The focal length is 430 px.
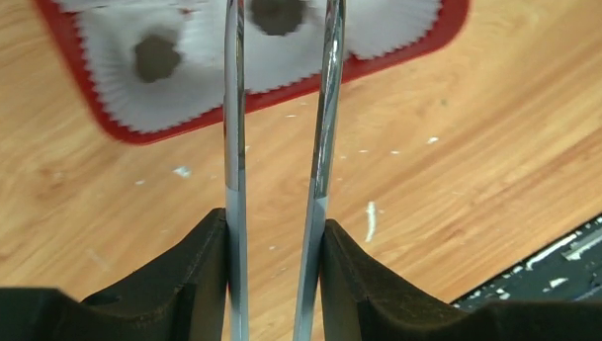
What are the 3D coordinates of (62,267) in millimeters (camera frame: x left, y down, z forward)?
(169, 69, 293)

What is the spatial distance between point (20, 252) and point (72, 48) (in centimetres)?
17.0

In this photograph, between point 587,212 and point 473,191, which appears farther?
point 587,212

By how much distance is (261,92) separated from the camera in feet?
0.720

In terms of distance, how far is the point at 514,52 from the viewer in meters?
0.269

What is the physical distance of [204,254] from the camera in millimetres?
101

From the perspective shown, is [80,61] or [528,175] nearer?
[80,61]

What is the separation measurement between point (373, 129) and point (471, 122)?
0.215 ft

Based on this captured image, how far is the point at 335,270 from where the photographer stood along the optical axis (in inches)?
3.98

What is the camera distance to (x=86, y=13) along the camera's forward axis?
20.1 centimetres

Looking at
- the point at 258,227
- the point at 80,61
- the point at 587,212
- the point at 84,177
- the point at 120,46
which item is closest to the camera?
the point at 80,61

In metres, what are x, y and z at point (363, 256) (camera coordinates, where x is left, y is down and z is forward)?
(-0.015, 0.021, 0.104)

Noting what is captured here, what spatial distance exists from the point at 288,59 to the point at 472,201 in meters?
0.176

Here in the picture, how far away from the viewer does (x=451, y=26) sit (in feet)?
0.677

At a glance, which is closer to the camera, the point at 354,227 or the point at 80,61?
the point at 80,61

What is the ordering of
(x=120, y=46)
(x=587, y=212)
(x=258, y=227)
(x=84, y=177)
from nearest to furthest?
1. (x=120, y=46)
2. (x=84, y=177)
3. (x=258, y=227)
4. (x=587, y=212)

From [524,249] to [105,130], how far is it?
313mm

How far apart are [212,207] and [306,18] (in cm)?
13.9

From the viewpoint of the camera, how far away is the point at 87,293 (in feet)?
1.003

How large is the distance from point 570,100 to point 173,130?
0.255m

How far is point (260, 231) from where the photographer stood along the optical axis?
0.302m

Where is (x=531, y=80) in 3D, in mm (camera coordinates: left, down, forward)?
(-147, -57, 278)

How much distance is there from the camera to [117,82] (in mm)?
217
